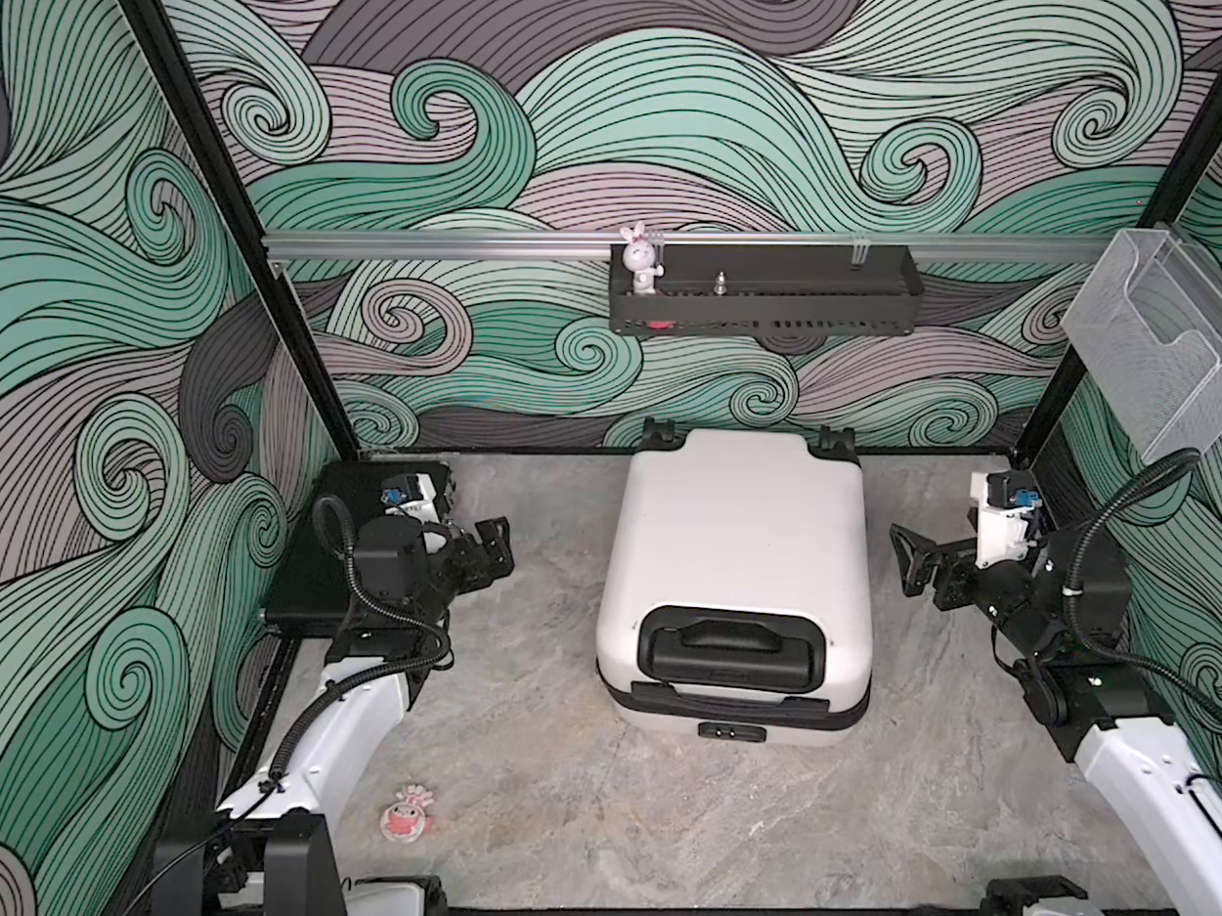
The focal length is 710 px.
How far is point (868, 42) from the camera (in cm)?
80.2
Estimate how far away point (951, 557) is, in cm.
68.0
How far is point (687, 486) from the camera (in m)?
0.921
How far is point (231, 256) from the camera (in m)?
0.941
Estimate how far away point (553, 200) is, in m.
0.948
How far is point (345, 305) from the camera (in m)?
1.061
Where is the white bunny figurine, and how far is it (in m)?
(638, 254), 0.894 m
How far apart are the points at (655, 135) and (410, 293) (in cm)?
42.5
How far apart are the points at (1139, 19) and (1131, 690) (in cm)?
73.3
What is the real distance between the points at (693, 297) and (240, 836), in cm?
78.5
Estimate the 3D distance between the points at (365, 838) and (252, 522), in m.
0.454
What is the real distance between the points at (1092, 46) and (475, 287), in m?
0.817
